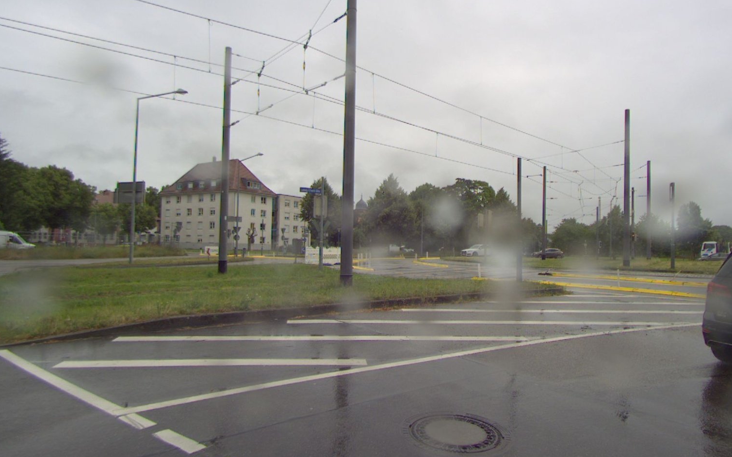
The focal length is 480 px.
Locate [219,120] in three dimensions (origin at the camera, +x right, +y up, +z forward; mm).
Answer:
(-5741, 4081, 19041)

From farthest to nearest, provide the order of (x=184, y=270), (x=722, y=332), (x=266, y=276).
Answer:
(x=184, y=270), (x=266, y=276), (x=722, y=332)

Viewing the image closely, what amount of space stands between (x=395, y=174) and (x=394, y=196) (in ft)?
12.8

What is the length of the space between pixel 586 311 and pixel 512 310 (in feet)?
5.42

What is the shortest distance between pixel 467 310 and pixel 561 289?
507 centimetres

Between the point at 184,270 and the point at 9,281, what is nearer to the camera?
the point at 9,281

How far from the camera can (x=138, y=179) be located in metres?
28.7

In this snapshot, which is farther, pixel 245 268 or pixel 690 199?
pixel 690 199

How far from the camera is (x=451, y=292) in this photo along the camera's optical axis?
10577mm

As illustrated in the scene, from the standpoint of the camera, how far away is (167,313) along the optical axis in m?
7.18

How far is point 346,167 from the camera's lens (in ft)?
41.1

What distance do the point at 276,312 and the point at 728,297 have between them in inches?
246

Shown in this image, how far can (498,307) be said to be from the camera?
373 inches

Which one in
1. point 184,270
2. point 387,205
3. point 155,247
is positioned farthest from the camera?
point 387,205

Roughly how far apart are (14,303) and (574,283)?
46.8 feet

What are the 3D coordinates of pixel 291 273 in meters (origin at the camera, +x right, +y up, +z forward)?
(-2.81, -1.62, 18.26)

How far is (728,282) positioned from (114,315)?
7.70m

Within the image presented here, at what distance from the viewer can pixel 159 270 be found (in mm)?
18150

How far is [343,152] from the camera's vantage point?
41.3 ft

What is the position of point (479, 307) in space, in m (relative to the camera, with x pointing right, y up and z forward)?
(2.25, -1.49, 9.33)

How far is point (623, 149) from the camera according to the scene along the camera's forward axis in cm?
2658

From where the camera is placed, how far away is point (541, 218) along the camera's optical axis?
150 ft

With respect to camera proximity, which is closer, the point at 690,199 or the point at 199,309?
the point at 199,309
